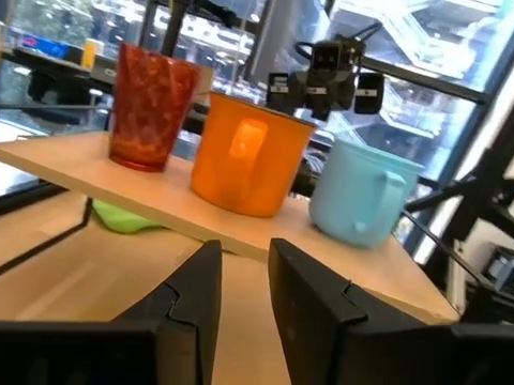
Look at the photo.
(1) If this image were projected onto a see-through screen, is the blue mug at (366,183) on the right or left for viewers behind the screen?
Solution: left
(2) If sunlight bounced off a mirror at the orange mug at (255,139) and landed on the blue mug at (366,183), which way in the frame would the reflected light travel, right or left?
Solution: right
